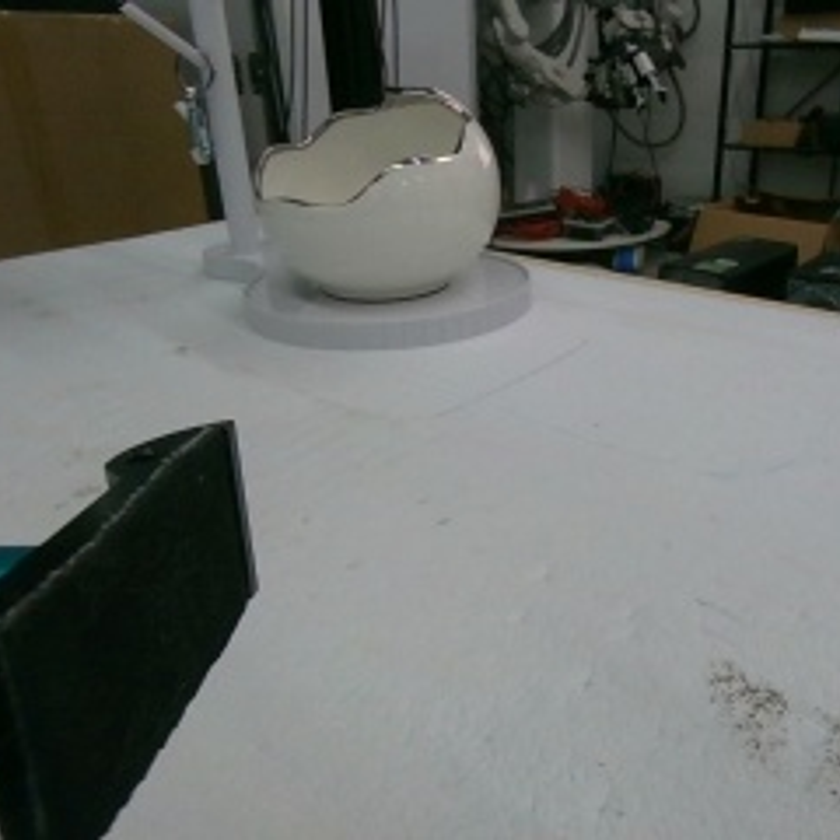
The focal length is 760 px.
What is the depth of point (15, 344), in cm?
40.5
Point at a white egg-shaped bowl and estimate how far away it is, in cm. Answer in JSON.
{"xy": [376, 194], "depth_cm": 36.7}
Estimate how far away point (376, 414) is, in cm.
31.7
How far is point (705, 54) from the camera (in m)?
3.029
